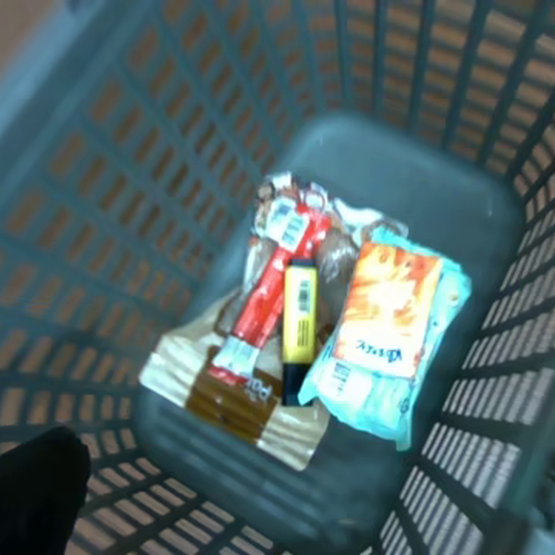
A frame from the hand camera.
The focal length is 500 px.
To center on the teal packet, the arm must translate right.
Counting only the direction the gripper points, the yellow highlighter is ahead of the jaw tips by two hundred eighty-four millimetres.
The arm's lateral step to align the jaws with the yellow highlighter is thirty-eight millimetres to the left.
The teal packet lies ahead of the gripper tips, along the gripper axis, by one hundred seventy-two millimetres.
